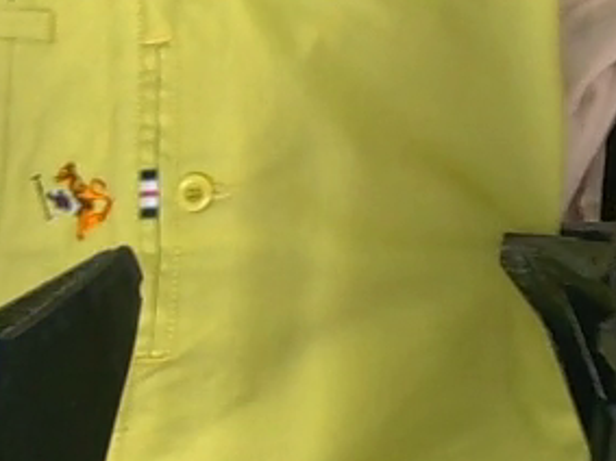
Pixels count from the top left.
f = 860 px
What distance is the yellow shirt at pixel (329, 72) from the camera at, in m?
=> ~0.328 m
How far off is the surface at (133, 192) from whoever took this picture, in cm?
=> ~35.1 cm
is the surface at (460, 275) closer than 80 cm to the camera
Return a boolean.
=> True
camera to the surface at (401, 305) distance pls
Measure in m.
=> ~0.314 m
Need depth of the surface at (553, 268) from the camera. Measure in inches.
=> ~9.5 in
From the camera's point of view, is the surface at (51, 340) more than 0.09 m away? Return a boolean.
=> True
